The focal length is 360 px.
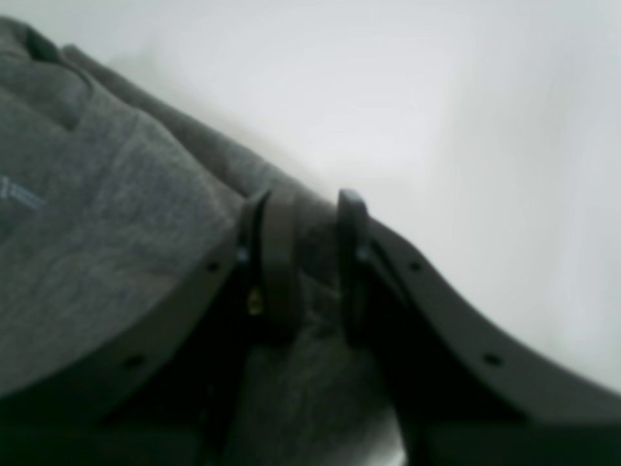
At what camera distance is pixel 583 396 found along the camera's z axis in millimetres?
49

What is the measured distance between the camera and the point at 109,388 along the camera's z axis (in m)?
0.052

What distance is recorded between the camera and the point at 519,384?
51 mm

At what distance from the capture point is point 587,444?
1.55 inches

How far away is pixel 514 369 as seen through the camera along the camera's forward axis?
0.054m

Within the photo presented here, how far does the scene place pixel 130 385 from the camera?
52mm

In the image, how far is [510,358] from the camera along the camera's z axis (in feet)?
0.184
